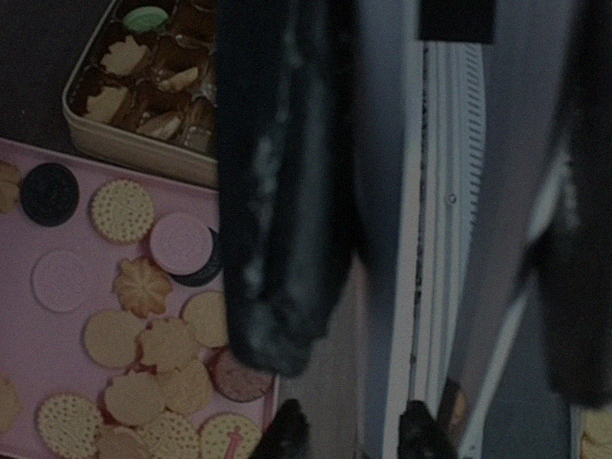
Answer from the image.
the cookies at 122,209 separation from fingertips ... 26.6 cm.
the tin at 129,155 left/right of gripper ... Left.
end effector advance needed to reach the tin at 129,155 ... 22.4 cm.
